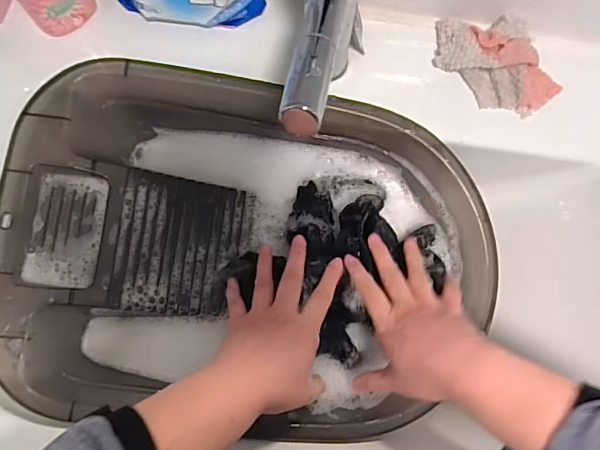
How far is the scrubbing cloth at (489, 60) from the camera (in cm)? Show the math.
Opposite edges: (440, 19), (540, 109)
Real size ≈ 13.6 cm
Size in the image = √((540 - 440)² + (109 - 19)²) = 135 px
Focal length ≈ 460 px
Distance = focal length × real size / size in the image = 460 × 13.6 / 135 = 46.3 cm
